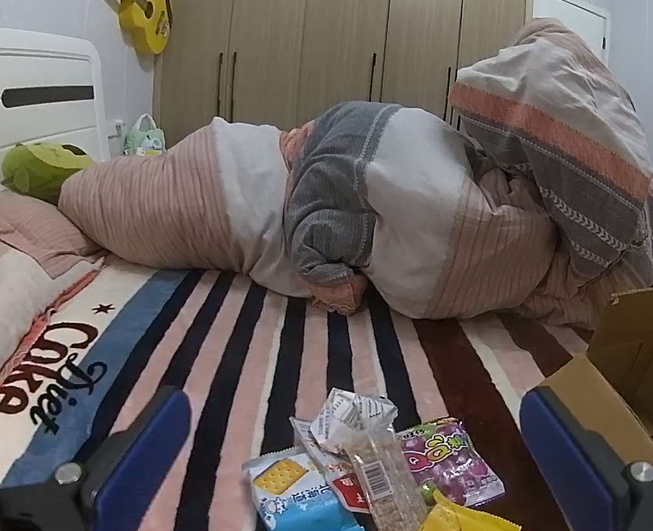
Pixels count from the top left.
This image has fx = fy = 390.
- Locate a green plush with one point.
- (42, 168)
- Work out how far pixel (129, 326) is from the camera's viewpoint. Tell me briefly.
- Looking through the camera, pixel (129, 326) is about 52.7 cm away.
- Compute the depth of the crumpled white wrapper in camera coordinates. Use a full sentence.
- The camera sees the crumpled white wrapper at a depth of 32.2 cm.
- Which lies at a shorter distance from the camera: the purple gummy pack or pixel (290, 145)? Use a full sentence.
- In the comparison between the purple gummy pack and pixel (290, 145), the closer to the camera is the purple gummy pack.
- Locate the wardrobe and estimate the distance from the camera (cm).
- (347, 12), 175.4 cm
